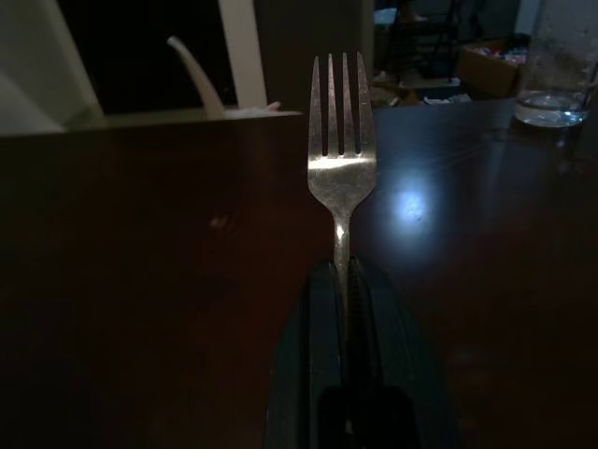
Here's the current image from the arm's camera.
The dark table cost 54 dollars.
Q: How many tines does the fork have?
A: Four tines.
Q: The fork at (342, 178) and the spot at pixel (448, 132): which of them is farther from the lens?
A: The spot at pixel (448, 132).
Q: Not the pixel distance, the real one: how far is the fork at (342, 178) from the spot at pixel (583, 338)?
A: 19cm.
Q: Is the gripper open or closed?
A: The gripper is closed on a fork.
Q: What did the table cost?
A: 54 dollars.
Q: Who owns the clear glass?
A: Can't tell from the photo.
